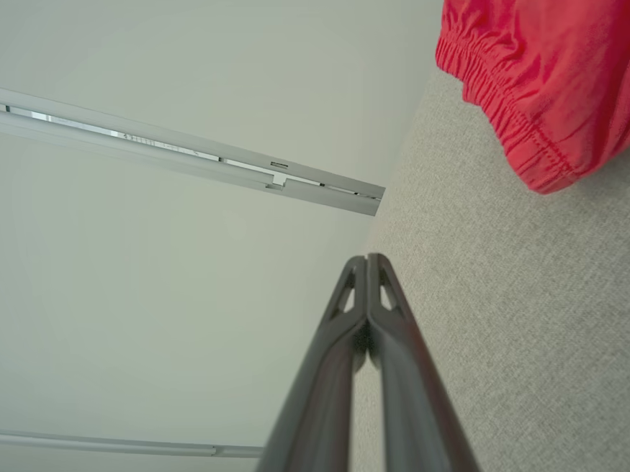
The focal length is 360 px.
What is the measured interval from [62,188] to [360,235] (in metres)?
0.587

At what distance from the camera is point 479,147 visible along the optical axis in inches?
9.14

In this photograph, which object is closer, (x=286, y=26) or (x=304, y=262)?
(x=286, y=26)

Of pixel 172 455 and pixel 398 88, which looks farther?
pixel 172 455

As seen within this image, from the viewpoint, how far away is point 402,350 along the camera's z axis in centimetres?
6.9

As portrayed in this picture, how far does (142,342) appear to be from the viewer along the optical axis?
2.882ft

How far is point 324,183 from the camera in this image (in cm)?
76.5

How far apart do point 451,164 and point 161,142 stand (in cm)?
59.4

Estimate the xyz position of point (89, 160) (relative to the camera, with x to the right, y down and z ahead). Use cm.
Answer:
(-40.2, -13.5, 67.2)

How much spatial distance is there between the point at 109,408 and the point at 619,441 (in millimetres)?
1201

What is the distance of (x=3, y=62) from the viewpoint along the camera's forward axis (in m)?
0.610

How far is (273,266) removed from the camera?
849mm

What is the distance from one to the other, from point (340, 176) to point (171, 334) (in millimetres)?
551

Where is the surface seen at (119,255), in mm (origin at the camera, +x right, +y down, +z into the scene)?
(-395, 39, 763)

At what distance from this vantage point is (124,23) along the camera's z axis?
58.4cm

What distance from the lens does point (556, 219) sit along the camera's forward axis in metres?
0.159

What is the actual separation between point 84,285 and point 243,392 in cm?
53.5

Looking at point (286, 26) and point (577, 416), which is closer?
point (577, 416)

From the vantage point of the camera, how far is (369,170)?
754mm

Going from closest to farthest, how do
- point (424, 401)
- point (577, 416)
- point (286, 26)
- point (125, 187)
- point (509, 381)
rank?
1. point (424, 401)
2. point (577, 416)
3. point (509, 381)
4. point (286, 26)
5. point (125, 187)

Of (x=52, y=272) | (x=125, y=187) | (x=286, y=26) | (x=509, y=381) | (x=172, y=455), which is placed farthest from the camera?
(x=172, y=455)

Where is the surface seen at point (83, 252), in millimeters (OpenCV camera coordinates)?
(-468, 35, 764)

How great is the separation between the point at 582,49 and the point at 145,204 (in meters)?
0.745
